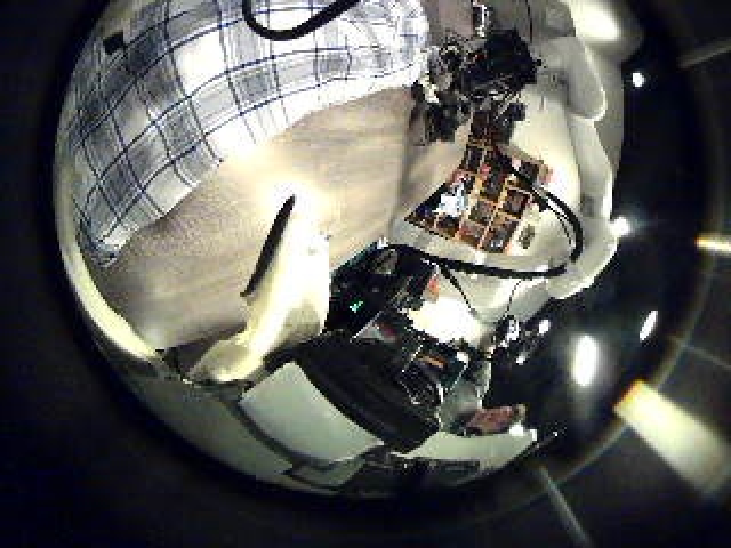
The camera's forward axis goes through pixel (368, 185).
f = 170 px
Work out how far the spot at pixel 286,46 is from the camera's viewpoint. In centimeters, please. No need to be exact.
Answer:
9 cm.
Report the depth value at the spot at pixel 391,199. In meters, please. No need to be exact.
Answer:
0.38 m.
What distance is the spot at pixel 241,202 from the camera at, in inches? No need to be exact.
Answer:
6 in.
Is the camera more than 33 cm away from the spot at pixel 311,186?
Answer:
No.
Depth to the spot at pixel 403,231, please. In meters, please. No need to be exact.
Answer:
0.55 m.
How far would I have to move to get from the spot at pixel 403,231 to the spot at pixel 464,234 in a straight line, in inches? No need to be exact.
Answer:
100 in.
